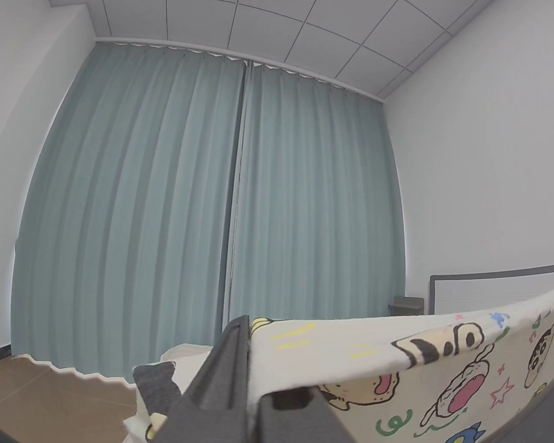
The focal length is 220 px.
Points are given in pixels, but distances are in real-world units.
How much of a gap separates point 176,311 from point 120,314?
1.289 feet

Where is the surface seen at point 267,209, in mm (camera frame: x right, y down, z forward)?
(-70, -88, 1707)

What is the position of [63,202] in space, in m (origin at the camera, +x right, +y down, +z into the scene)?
(-1.515, -0.108, 1.169)

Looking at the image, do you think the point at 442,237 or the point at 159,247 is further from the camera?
the point at 442,237

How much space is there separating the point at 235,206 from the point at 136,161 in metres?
0.822

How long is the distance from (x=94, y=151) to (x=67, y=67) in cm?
89.9

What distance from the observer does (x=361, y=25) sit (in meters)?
1.517

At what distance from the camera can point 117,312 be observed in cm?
122.8

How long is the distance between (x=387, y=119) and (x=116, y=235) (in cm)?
301.7

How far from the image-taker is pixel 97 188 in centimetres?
128.5

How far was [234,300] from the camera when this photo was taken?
4.906 ft

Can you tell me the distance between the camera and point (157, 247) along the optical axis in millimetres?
1387

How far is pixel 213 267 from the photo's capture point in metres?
1.489

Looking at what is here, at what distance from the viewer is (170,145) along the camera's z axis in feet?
5.019

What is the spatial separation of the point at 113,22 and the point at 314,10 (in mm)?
1887

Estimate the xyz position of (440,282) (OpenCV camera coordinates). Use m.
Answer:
(1.392, 0.530, 1.661)

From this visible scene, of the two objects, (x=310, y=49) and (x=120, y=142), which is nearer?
(x=120, y=142)

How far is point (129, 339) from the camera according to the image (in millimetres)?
1226

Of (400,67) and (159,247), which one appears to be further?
(400,67)

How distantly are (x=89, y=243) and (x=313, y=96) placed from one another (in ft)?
7.905

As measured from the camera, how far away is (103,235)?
1264 mm
